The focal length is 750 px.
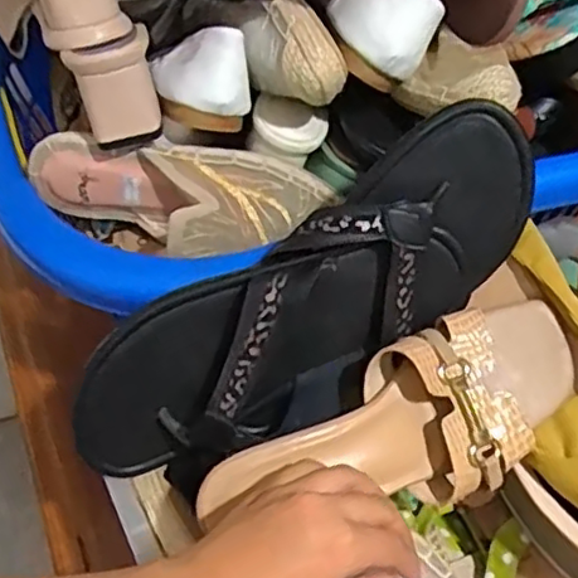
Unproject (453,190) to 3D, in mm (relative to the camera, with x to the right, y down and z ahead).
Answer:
(101, -60, 457)

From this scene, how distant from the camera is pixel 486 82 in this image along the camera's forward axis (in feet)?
1.596

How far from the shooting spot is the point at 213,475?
421mm

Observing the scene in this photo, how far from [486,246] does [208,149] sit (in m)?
0.204

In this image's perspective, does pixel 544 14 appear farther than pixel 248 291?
Yes

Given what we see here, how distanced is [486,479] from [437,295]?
0.119 metres

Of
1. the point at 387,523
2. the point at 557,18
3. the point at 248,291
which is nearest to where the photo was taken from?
the point at 387,523

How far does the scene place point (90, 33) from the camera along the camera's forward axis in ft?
1.593

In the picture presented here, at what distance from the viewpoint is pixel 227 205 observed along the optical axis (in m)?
0.521

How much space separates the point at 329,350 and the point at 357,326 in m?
0.024

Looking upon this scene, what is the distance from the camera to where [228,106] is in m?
0.506

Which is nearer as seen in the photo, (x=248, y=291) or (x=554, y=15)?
(x=248, y=291)

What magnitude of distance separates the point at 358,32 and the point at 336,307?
7.30 inches

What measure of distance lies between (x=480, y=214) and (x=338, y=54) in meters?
0.142

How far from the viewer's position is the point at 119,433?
473 millimetres

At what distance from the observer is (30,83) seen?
0.667m

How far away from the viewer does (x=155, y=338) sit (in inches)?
18.11

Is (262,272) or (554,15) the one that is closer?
(262,272)

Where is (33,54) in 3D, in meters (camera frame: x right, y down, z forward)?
(-0.209, -0.192, 0.624)

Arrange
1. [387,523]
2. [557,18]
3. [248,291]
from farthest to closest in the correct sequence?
[557,18] > [248,291] > [387,523]

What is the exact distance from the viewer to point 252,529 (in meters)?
0.349

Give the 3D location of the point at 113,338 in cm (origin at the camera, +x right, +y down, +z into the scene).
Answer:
(-10.6, 3.0, 45.6)

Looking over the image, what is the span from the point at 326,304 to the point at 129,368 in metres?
0.128
